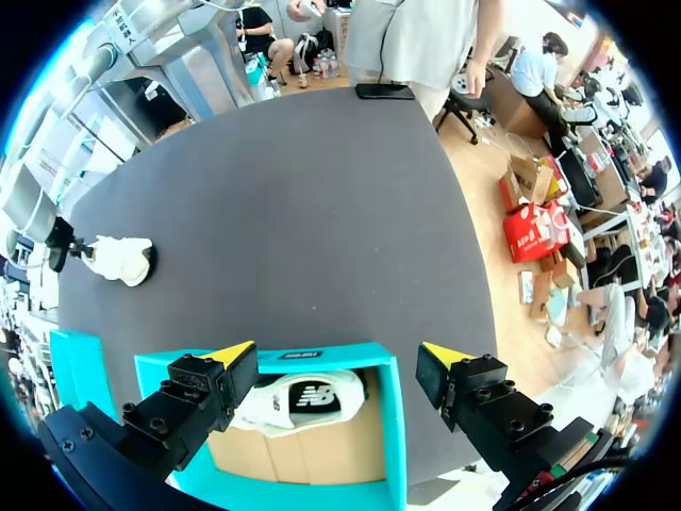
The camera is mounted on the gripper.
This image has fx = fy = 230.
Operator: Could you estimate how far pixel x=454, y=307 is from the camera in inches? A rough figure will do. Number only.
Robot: 14
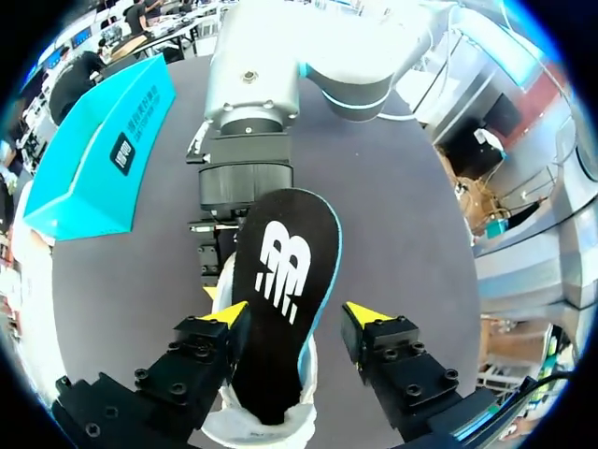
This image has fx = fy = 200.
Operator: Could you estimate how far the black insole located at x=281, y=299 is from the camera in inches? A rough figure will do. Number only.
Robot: 4
